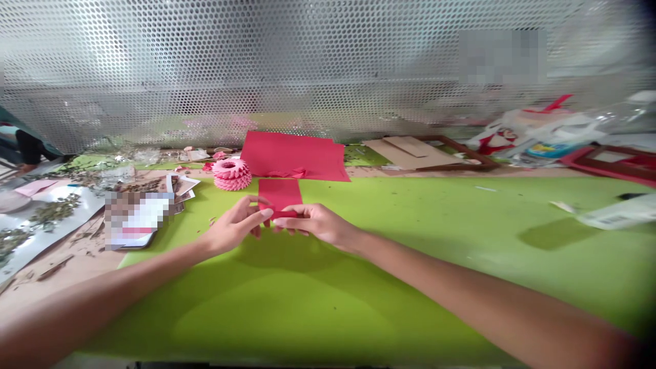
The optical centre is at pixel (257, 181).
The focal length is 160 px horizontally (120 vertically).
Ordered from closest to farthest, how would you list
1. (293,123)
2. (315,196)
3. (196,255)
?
(196,255) → (315,196) → (293,123)

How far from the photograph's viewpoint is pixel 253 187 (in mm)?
437

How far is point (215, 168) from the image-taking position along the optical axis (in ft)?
1.308

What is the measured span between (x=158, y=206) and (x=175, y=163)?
249 millimetres

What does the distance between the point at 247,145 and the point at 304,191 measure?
10.88 inches

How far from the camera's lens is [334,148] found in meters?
0.548

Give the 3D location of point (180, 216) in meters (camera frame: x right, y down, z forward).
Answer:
(-0.171, 0.102, 0.362)

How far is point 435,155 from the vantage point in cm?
50.7

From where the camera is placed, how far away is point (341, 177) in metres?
0.461

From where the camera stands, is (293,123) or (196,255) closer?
(196,255)

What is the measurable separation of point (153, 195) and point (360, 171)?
2.693 ft

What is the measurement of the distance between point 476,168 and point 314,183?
49.3cm

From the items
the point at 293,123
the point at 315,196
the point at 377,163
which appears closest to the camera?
the point at 315,196

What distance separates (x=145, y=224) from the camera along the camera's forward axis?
36.2cm

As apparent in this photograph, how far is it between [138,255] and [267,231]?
0.761 ft

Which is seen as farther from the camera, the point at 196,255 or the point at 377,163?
the point at 377,163

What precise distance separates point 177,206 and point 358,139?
70.9 cm

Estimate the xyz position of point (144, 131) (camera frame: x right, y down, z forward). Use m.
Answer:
(-0.632, -0.371, 0.911)

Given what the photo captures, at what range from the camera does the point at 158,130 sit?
904 millimetres

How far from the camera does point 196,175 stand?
502mm

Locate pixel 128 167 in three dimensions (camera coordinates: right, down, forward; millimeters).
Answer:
(-427, -63, 539)

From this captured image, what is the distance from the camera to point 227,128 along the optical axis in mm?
887
